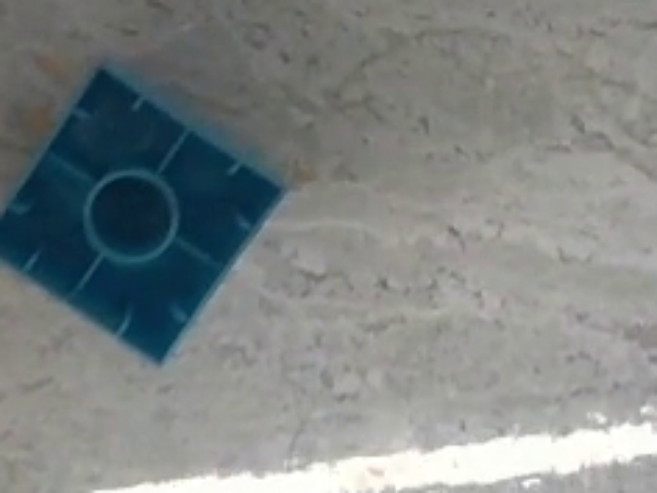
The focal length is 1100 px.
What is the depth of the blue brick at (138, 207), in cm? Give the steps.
Physical size: about 3.1 cm
Opposite edges: (73, 305), (195, 122)
Size in pixels = sqrt((195 - 73)^2 + (305 - 122)^2) = 220 px
Distance from the camera = focal length * physical size / size in pixels = 1100 * 3.1 / 220 = 15.5 cm
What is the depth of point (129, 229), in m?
0.154
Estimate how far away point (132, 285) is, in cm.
15.5
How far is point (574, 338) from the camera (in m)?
0.178
